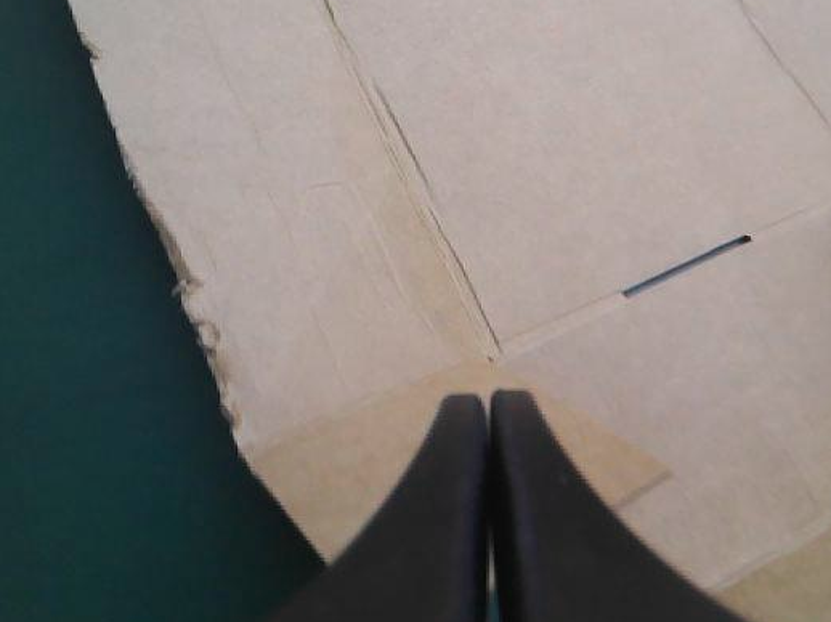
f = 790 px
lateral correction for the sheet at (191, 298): left
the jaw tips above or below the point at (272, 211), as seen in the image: below
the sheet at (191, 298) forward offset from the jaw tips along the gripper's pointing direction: 7 inches
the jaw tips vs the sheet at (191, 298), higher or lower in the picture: lower
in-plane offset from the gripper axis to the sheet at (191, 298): left by 4 inches / down by 2 inches
